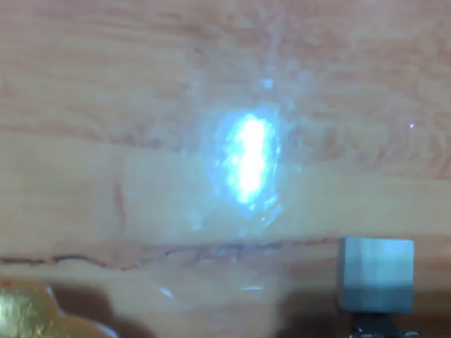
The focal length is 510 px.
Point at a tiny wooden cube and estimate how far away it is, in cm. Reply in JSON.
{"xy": [375, 258], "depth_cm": 20.7}
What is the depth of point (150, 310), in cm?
23.2
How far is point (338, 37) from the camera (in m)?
0.24
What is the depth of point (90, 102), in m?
0.24
